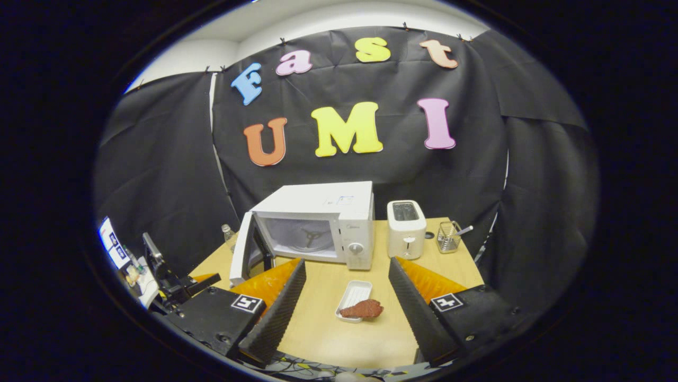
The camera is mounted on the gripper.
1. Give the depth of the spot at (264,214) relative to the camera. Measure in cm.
From the viewpoint of this photo, the spot at (264,214) is 54.7 centimeters away.
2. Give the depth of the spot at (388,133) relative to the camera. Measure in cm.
From the viewpoint of this photo, the spot at (388,133) is 80.7 centimeters away.
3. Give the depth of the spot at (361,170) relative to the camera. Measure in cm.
From the viewpoint of this photo, the spot at (361,170) is 90.3 centimeters away.
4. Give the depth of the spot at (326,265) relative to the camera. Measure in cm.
From the viewpoint of this photo, the spot at (326,265) is 58.3 centimeters away.
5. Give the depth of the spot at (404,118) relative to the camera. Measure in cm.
From the viewpoint of this photo, the spot at (404,118) is 75.5 centimeters away.
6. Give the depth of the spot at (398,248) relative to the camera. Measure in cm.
From the viewpoint of this photo, the spot at (398,248) is 54.0 centimeters away.
